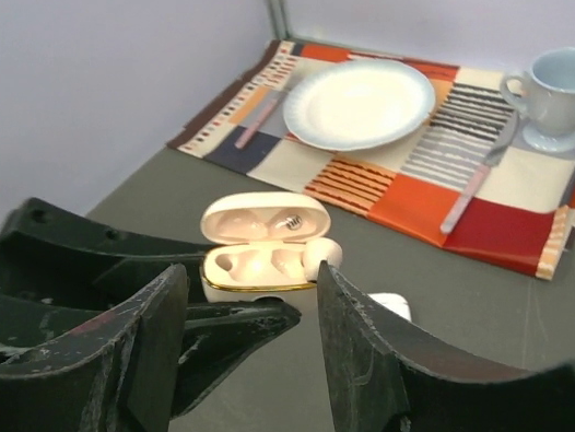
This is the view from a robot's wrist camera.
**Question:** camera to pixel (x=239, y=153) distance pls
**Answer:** Approx. 644 millimeters

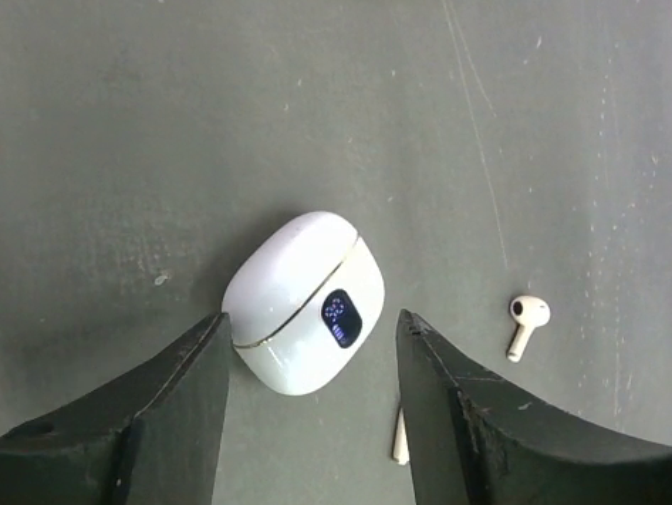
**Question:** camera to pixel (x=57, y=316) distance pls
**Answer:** Approx. 134 millimeters

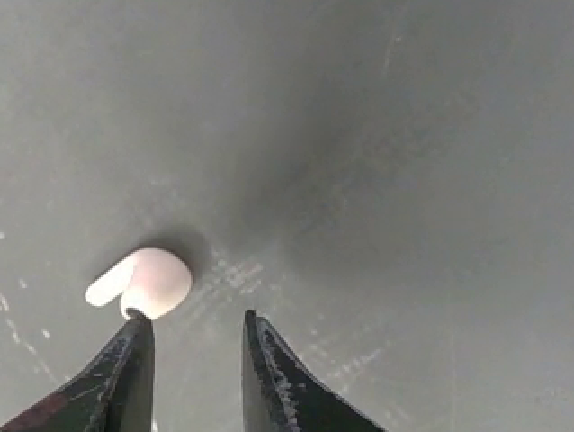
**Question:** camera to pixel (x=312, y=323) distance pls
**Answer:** Approx. 166 millimeters

